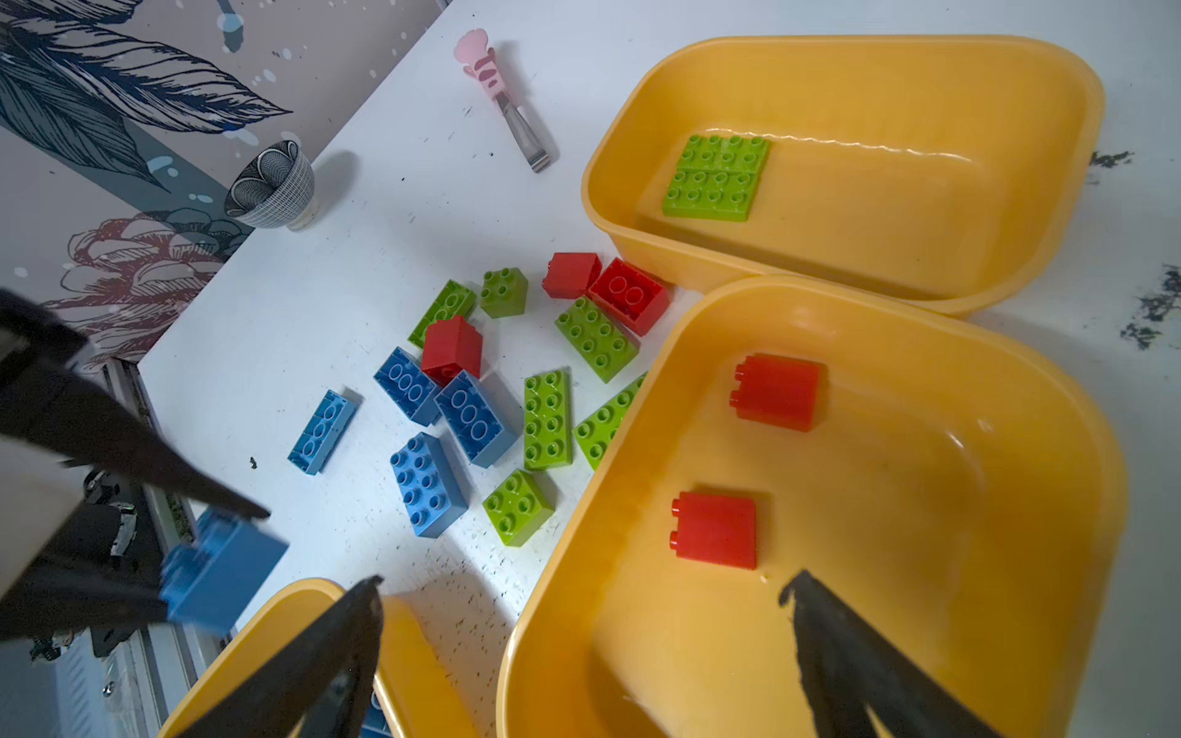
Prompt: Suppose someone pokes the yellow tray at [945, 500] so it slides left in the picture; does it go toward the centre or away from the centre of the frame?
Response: toward the centre

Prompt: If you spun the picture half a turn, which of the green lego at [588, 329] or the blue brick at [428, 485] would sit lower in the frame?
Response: the green lego

